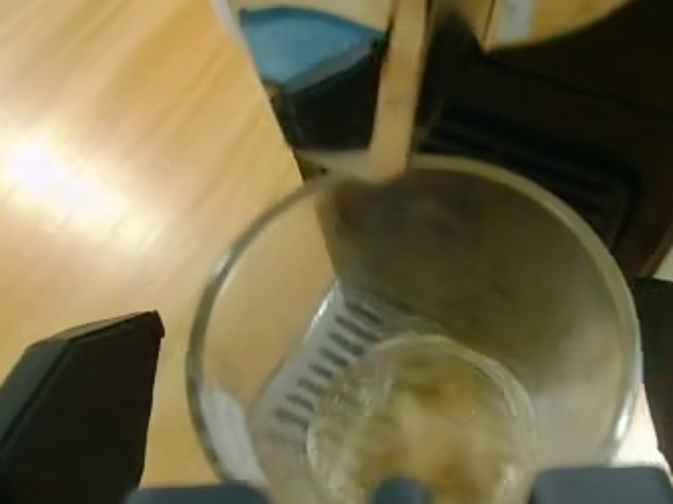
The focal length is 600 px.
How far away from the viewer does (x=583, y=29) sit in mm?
81

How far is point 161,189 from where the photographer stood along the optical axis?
266 millimetres

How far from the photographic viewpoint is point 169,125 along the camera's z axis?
0.285 metres

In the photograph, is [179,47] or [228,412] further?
[179,47]

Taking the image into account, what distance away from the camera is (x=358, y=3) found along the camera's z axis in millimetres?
68

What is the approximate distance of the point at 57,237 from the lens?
0.259m

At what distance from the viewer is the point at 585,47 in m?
0.083

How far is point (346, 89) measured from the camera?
0.075m

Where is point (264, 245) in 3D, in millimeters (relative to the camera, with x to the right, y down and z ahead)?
(-13, -1, 108)

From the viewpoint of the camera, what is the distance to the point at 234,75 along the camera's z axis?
0.296 m

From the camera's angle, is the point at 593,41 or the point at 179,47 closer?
the point at 593,41

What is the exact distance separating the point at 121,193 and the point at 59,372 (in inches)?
7.48

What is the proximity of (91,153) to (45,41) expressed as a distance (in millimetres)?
82

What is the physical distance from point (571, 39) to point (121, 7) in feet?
0.982

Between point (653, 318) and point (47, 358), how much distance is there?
101 mm

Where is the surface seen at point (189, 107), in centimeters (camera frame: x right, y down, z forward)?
(-6.5, -6.3, 28.9)
